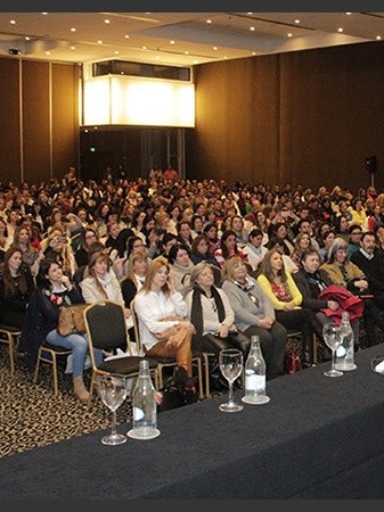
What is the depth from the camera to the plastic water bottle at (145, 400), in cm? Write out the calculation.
Opposite edges: (147, 360), (137, 440)
Real size parallel to the image plane: about 27.9 cm
Size in pixels = sqrt((147 - 137)^2 + (440 - 360)^2) = 81 px
Focal length: about 800 px
Distance from the camera = focal length * real size / size in pixels = 800 * 27.9 / 81 = 275.6 cm
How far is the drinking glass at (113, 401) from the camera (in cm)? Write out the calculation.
Opposite edges: (113, 376), (108, 445)
Real size parallel to the image plane: about 25.4 cm
Size in pixels = sqrt((113 - 108)^2 + (445 - 376)^2) = 69 px
Distance from the camera = focal length * real size / size in pixels = 800 * 25.4 / 69 = 294.5 cm
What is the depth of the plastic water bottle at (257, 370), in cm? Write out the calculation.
Opposite edges: (258, 335), (252, 405)
Real size parallel to the image plane: about 27.8 cm
Size in pixels = sqrt((258 - 252)^2 + (405 - 335)^2) = 70 px
Distance from the camera = focal length * real size / size in pixels = 800 * 27.8 / 70 = 317.7 cm
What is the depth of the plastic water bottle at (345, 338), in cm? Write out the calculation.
Opposite edges: (346, 312), (346, 371)
Real size parallel to the image plane: about 27.5 cm
Size in pixels = 371 - 312 = 59 px
Distance from the camera = focal length * real size / size in pixels = 800 * 27.5 / 59 = 372.9 cm
